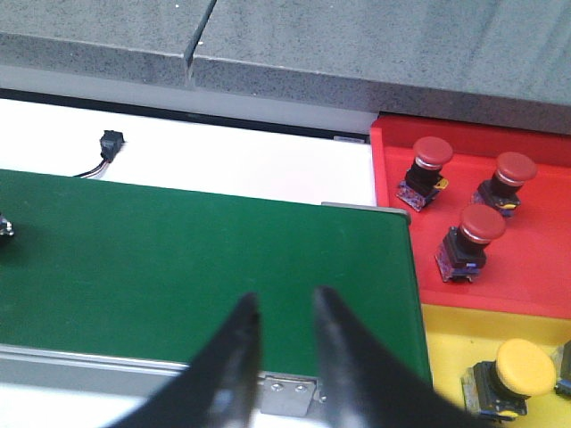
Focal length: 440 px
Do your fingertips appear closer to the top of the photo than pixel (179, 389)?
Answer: Yes
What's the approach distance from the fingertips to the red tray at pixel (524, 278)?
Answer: 27.9 centimetres
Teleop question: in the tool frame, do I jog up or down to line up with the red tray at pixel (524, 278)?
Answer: Down
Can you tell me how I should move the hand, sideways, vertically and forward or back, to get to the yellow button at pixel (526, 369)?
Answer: Right by 15.5 centimetres; down by 13.2 centimetres; forward by 13.6 centimetres
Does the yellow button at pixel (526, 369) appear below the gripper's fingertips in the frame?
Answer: Yes
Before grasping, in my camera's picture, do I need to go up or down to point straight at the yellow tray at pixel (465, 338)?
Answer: Down
